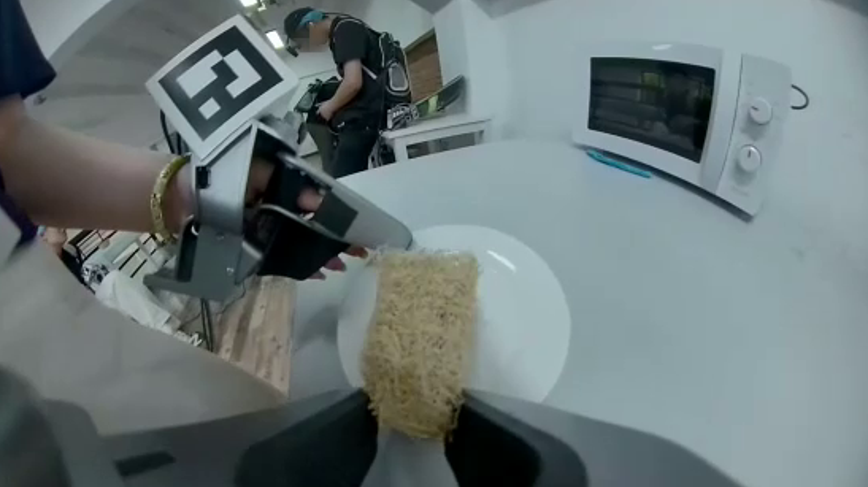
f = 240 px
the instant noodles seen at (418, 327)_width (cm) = 4.6
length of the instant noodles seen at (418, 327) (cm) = 7.9
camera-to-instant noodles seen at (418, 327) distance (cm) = 9.7
